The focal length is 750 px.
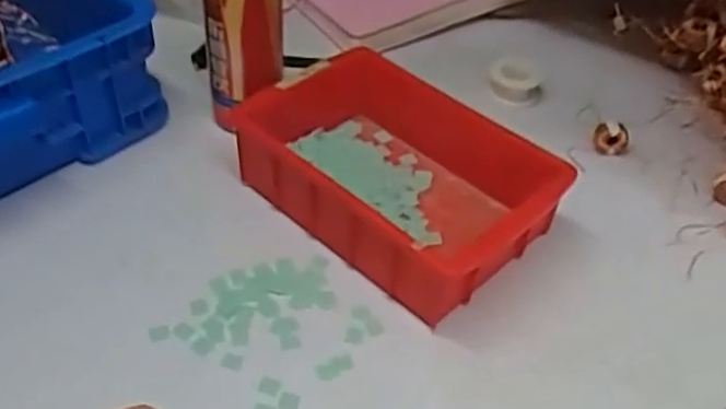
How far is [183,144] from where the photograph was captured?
22.54 inches

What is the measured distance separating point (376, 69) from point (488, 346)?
0.219 metres

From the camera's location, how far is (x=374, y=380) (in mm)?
431

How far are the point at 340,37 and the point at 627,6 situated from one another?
0.265 m

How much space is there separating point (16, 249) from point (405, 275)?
0.853ft

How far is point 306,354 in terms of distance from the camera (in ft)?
1.439

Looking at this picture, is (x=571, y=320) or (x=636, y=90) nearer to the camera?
(x=571, y=320)

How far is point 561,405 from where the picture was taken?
0.423 m

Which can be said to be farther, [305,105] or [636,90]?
[636,90]

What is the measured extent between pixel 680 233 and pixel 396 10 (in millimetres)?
367

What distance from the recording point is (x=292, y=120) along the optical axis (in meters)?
0.544

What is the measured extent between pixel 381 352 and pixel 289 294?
70 millimetres

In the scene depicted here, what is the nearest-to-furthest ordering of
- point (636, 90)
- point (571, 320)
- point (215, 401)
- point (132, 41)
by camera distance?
point (215, 401) < point (571, 320) < point (132, 41) < point (636, 90)

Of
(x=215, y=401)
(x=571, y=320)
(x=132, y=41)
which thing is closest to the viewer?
(x=215, y=401)

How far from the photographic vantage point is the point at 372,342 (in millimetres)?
450

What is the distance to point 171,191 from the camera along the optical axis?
54.7 cm

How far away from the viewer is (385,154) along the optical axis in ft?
1.870

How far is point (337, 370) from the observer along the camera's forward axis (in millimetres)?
434

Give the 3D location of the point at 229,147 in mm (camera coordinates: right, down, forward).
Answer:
(-104, -44, 580)

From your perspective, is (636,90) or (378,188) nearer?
(378,188)

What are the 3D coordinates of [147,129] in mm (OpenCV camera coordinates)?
(-163, -56, 566)

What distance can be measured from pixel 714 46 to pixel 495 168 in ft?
0.748

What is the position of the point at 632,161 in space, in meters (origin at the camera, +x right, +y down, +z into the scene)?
(0.211, -0.034, 0.589)
